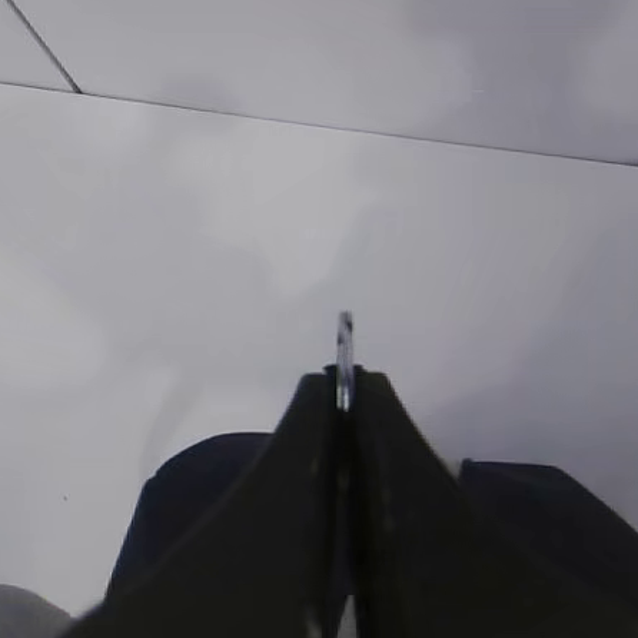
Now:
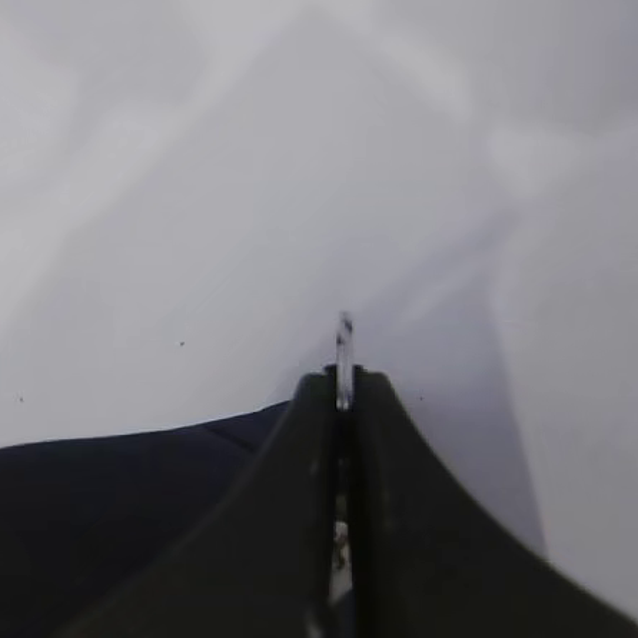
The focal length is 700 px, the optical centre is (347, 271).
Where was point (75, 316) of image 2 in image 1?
[139, 422]
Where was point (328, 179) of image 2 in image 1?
[376, 334]
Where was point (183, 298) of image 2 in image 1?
[243, 415]
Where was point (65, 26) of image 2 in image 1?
[161, 188]
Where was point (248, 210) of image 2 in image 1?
[306, 350]
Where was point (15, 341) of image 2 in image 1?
[76, 439]
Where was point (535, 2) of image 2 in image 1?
[541, 230]
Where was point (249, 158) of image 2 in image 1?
[312, 309]
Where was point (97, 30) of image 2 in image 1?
[190, 196]
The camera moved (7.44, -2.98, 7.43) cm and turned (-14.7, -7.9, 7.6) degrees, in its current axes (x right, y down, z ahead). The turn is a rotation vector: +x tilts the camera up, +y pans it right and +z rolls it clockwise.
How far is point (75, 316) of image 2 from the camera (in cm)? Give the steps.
In image 1: (139, 422)
Lens distortion: small
Without the rotation = (139, 422) rotated by (14.7, 7.9, -7.6) degrees = (253, 257)
Shift in x = 253 − 75 = 178 px
Pixels from centre = 253 − 347 = -94 px
Depth = (focal length × move right − pixels from centre × move ahead) / shift = (700 × 7.44 − (-94) × 7.43) / 178 = (5208 − (-698.42)) / 178 = 5906.42 / 178 = 33.2 cm
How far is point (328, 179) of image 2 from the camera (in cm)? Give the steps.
In image 1: (376, 334)
Lens distortion: small
Without the rotation = (376, 334) rotated by (14.7, 7.9, -7.6) degrees = (471, 142)
Shift in x = 471 − 328 = 143 px
Pixels from centre = 471 − 347 = 124 px
Depth = (focal length × move right − pixels from centre × move ahead) / shift = (700 × 7.44 − 124 × 7.43) / 143 = (5208 − 921.32) / 143 = 4286.68 / 143 = 30.0 cm
